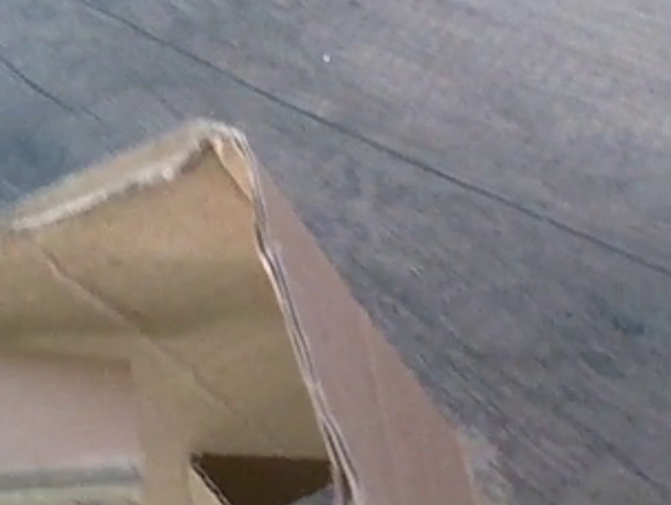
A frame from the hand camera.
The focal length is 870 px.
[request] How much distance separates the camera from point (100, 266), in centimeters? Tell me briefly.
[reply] Point (100, 266) is at a depth of 10.4 centimeters.
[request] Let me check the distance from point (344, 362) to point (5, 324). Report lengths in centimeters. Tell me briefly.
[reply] Taking depth into account, point (344, 362) and point (5, 324) are 4.1 centimeters apart.
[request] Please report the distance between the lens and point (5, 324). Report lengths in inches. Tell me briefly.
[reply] Along the camera's viewing axis, point (5, 324) is 4.2 inches out.
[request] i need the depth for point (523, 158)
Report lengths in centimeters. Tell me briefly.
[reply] Point (523, 158) appears at a camera distance of 19.7 centimeters.
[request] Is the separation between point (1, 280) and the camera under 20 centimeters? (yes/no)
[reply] yes
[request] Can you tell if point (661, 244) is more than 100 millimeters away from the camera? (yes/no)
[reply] yes
